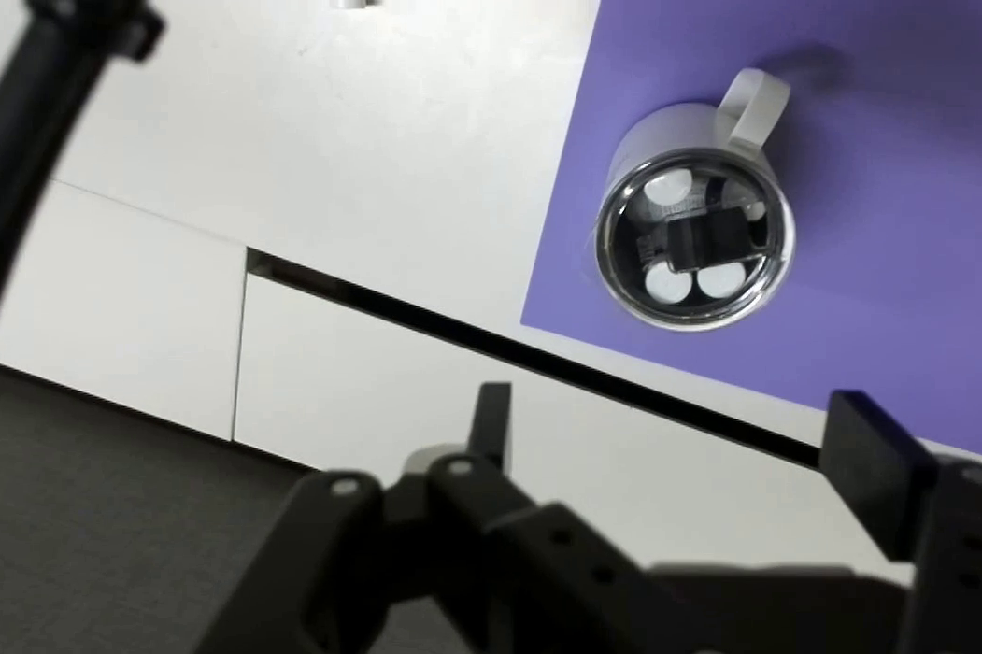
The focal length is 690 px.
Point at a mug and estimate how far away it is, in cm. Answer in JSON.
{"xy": [693, 222], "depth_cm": 30.0}
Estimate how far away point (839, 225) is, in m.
0.38
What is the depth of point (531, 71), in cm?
36.6
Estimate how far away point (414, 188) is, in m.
0.41
